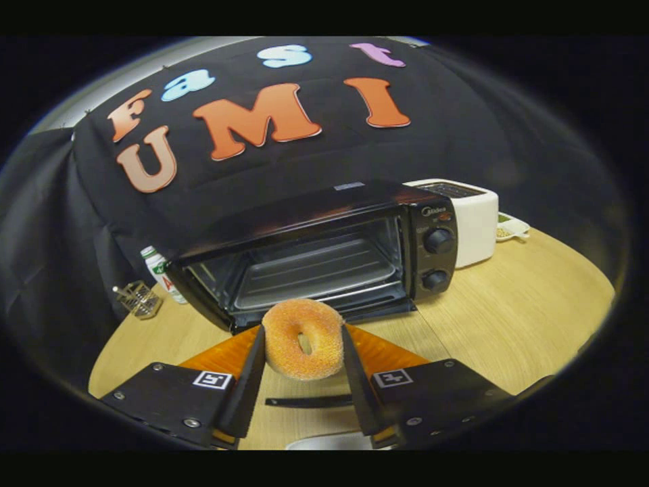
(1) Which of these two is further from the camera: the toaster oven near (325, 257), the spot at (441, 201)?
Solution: It would be the toaster oven near (325, 257).
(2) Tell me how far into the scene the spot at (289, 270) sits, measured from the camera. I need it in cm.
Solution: Approximately 37.2 cm.
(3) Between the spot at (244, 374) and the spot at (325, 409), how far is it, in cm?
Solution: ~17.7 cm
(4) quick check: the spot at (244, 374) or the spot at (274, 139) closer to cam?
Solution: The spot at (244, 374) is nearer the lens.
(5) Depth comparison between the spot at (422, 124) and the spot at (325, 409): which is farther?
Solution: The spot at (422, 124) is further away.
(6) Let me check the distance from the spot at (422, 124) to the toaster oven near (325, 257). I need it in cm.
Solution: I'd say 67.2 cm.
